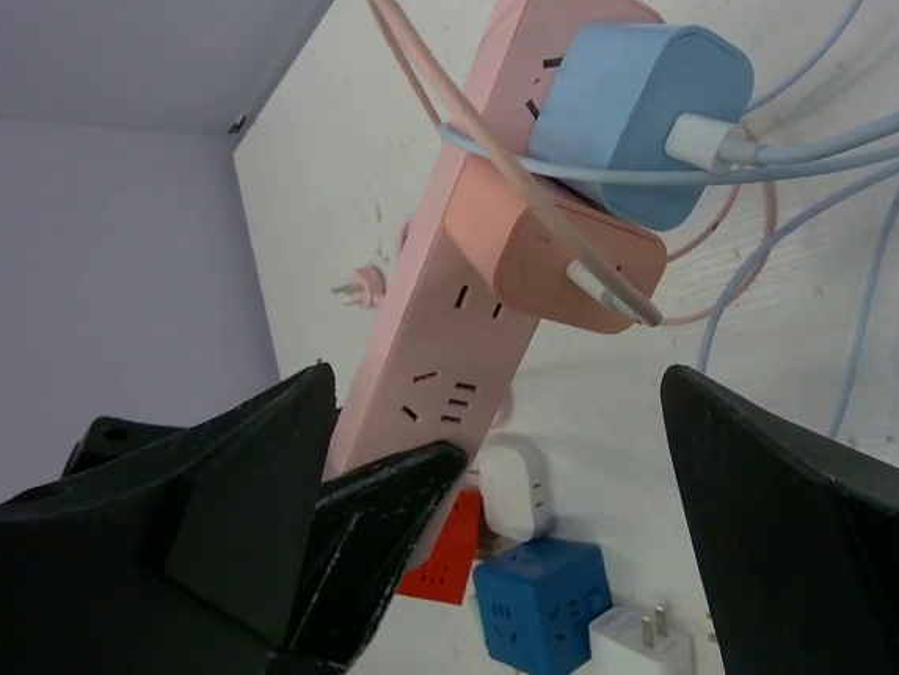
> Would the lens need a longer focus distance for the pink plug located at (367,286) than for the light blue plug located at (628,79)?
yes
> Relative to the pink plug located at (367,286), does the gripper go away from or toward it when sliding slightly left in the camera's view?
toward
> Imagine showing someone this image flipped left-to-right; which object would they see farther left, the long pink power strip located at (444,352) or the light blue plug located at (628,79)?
the light blue plug
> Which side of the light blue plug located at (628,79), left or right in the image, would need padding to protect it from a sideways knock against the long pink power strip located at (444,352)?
left
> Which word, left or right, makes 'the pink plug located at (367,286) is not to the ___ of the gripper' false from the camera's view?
left
